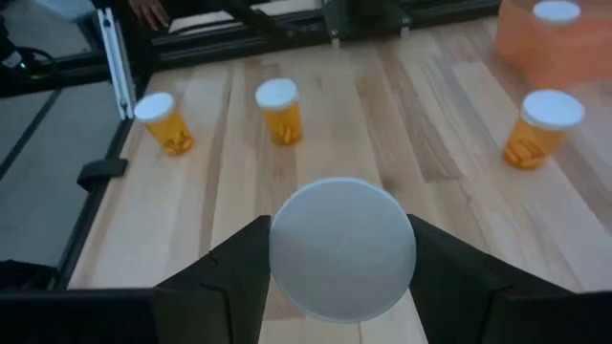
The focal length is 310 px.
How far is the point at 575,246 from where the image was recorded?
10.15 inches

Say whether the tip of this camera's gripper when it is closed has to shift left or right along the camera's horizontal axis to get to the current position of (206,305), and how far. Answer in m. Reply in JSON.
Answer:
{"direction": "left", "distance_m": 0.028}

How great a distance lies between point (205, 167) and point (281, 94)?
131 millimetres

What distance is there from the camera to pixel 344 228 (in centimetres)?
9.2

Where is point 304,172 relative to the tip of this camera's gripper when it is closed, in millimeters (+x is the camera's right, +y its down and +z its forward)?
(-14, -20, 236)

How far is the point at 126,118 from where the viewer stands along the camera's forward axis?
45.1 centimetres

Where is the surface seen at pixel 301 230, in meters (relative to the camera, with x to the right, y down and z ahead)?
(-0.002, 0.017, 0.093)

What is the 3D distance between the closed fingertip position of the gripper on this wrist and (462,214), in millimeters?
227

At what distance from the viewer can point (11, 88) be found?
0.522 meters

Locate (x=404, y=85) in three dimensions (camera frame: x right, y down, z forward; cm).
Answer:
(13.0, -11.8, 41.2)

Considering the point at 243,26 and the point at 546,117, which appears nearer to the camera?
the point at 546,117

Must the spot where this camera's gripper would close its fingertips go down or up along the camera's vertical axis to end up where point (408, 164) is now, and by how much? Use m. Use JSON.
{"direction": "up", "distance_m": 0.028}

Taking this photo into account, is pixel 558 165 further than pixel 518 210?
Yes

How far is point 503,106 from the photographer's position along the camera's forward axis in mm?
364

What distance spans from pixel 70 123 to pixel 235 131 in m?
0.274

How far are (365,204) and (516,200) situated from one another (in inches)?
10.62

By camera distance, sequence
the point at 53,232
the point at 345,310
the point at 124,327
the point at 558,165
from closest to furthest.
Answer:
the point at 124,327
the point at 345,310
the point at 558,165
the point at 53,232

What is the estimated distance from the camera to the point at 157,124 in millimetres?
348

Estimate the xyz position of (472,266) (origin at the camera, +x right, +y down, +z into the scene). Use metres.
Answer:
(0.036, 0.020, 0.066)

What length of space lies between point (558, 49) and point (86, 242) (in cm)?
55.2

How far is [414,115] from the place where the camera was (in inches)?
14.81

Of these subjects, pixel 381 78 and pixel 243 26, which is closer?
pixel 381 78

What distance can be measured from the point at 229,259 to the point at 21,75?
685mm

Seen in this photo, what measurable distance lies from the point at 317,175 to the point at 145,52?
0.369 m

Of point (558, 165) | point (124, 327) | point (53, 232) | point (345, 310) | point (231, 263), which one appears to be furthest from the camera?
point (53, 232)

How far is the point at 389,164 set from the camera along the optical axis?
1.101ft

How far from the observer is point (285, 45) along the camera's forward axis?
1.643 ft
